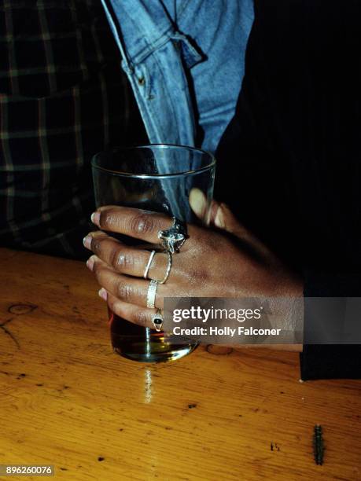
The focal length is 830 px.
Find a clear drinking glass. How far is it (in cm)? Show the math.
Position in the image: (158, 195)
Opposite edges: (144, 360), (156, 145)
Size in pixels = √((156 - 144)² + (360 - 145)²) = 215 px
Actual size ≈ 15.0 cm
Distance = focal length × actual size / size in pixels = 830 × 15.0 / 215 = 57.9 cm
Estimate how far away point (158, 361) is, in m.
0.580
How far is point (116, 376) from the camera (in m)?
0.563
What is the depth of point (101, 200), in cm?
57.6
